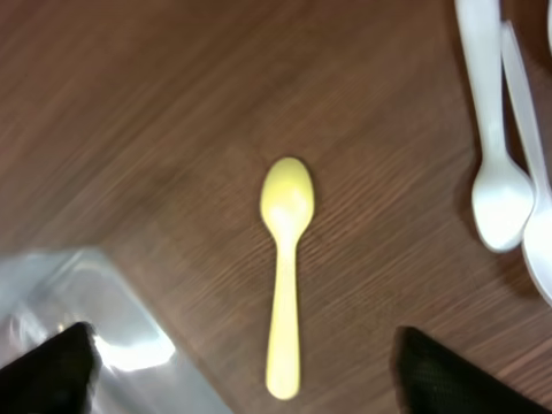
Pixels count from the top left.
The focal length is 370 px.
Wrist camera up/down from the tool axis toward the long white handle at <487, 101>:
Up.
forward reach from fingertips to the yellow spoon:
142 millimeters.
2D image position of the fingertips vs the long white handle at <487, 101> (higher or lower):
Lower.
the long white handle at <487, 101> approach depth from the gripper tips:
151 millimeters.
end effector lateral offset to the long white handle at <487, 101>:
Right by 140 millimeters.
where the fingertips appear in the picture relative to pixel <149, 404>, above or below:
Above.
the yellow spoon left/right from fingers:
Right by 26 millimeters.
